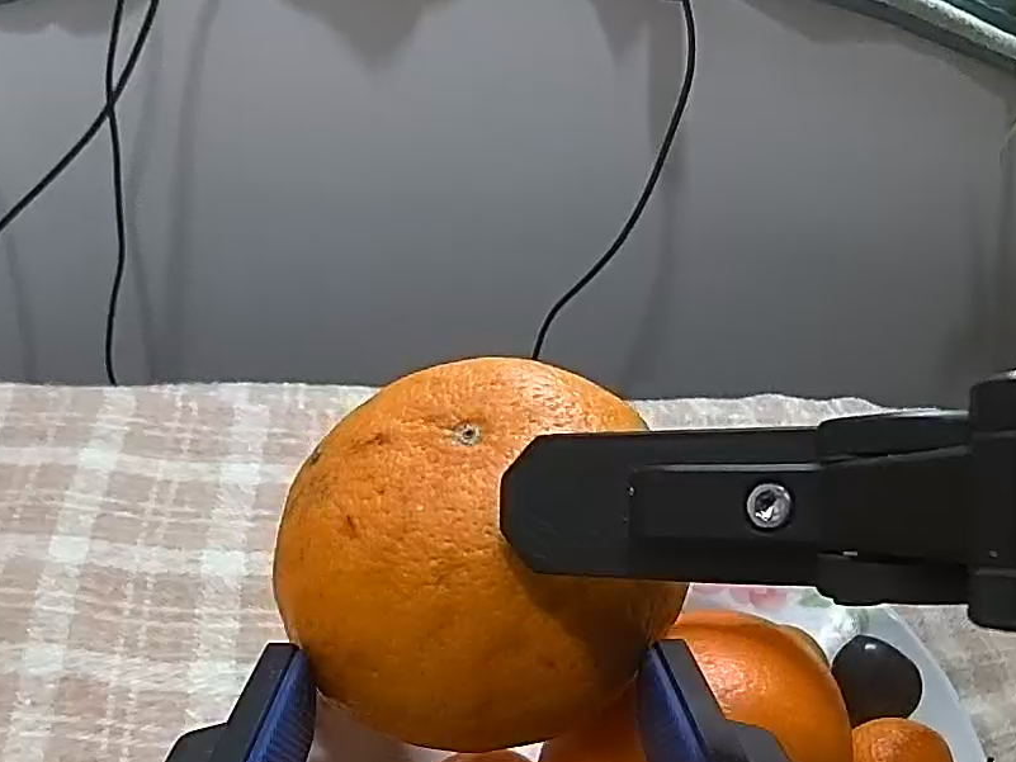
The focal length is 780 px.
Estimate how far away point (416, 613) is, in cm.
11.1
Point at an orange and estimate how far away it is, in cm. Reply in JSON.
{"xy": [417, 619], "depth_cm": 11.1}
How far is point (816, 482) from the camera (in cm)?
7.6
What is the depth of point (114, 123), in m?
0.339
